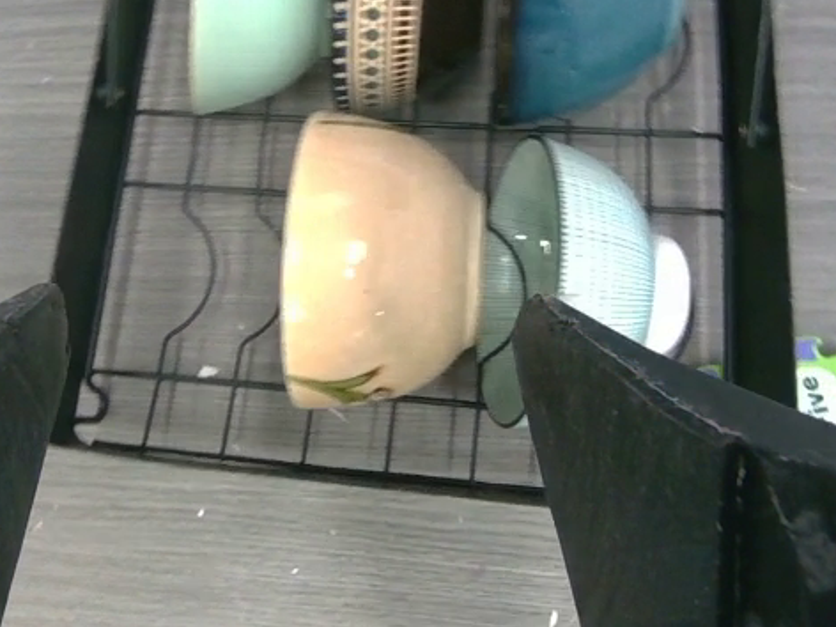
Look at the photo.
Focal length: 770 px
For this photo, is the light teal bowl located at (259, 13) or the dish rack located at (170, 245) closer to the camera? I'd say the light teal bowl.
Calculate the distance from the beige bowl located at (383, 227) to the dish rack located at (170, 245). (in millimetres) Roughly 162 millimetres.
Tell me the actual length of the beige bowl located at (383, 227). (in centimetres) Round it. Looks like 10 centimetres.
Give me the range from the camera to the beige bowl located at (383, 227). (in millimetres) The camera is 252 millimetres from the beige bowl located at (383, 227).
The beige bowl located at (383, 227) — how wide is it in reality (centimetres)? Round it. Somewhere near 7 centimetres.
